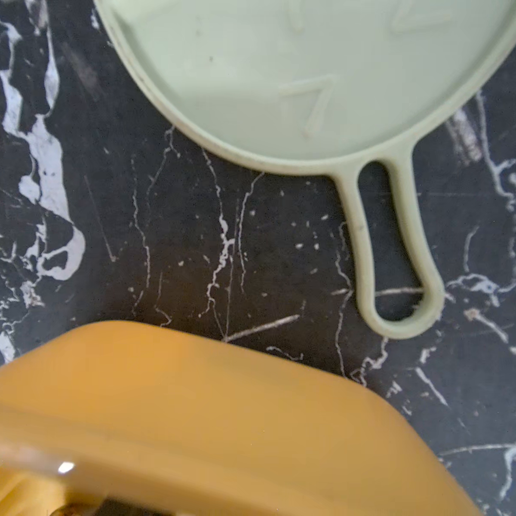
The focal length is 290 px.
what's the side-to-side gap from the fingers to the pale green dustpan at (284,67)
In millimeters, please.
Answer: 12 mm to the right.
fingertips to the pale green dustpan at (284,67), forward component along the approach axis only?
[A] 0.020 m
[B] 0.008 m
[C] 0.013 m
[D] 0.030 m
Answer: [D]
